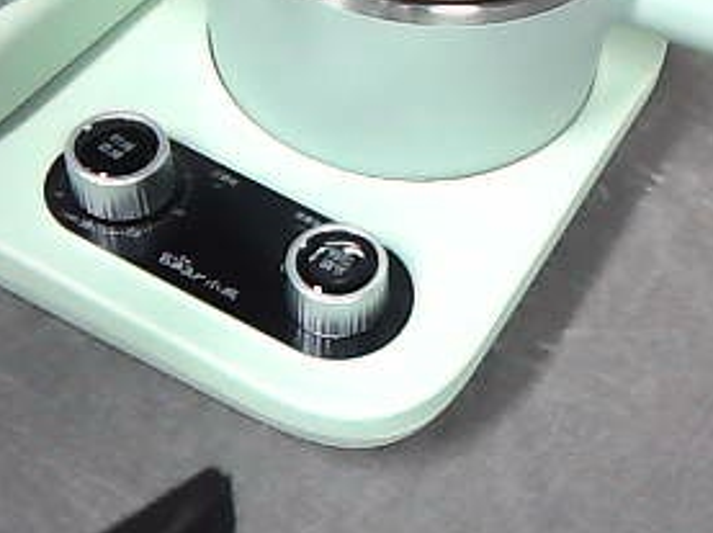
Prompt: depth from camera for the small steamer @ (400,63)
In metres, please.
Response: Close to 0.38 metres.

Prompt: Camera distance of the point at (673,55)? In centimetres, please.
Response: Somewhere near 55 centimetres.

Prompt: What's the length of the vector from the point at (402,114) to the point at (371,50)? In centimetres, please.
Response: roughly 3 centimetres

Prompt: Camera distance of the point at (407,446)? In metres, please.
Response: 0.42 metres.

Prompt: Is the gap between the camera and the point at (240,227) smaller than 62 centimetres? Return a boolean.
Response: true

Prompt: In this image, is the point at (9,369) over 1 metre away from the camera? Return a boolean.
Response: false

